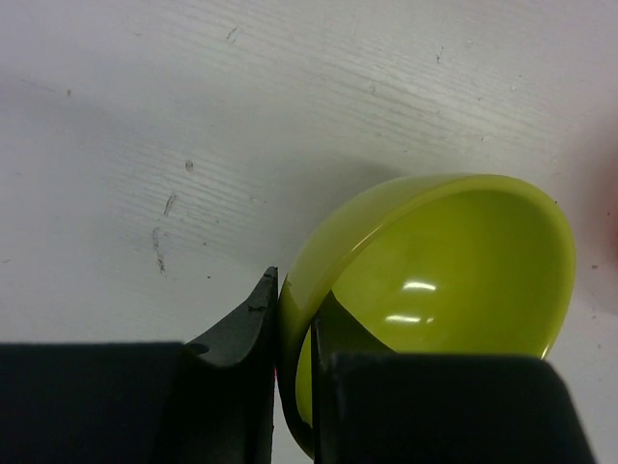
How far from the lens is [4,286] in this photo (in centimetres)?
19.7

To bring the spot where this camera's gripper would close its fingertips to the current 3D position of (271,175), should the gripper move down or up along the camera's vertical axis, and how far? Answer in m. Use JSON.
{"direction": "up", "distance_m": 0.053}

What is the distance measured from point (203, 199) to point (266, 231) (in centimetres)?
3.5

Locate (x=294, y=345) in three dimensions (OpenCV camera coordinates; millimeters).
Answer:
(-6, 29, 99)

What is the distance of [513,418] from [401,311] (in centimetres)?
13.9

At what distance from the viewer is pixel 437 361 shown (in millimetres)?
34

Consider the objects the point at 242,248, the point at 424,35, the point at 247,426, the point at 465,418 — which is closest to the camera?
the point at 465,418

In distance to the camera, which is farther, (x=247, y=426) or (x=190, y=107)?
(x=190, y=107)

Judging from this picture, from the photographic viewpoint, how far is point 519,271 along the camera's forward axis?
143mm

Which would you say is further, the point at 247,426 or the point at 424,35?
the point at 424,35

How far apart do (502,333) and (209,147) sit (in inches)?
6.06

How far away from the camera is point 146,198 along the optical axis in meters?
0.18

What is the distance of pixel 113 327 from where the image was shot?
0.675 feet

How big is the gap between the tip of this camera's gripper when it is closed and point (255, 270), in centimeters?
5.5

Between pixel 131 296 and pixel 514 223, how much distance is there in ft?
0.61

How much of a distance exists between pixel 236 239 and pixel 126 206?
0.06 metres

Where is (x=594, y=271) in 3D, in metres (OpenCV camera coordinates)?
(0.152, 0.020, 0.202)

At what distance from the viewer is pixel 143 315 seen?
204 millimetres

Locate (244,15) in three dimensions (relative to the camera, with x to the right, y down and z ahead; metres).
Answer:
(-0.031, -0.095, 0.162)

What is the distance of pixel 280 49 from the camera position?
0.17 metres

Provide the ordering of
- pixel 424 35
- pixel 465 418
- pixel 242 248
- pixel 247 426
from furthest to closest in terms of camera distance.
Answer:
pixel 242 248 > pixel 424 35 > pixel 247 426 > pixel 465 418

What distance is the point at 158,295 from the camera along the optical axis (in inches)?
7.89

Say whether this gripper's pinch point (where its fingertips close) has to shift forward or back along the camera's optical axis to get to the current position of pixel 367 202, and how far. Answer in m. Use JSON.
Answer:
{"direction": "back", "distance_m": 0.036}

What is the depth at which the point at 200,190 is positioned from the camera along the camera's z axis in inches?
7.26

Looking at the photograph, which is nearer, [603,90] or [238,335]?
[238,335]

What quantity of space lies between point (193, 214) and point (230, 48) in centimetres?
7.9

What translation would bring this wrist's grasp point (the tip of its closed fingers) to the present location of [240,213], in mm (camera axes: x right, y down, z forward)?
(-29, -35, 40)
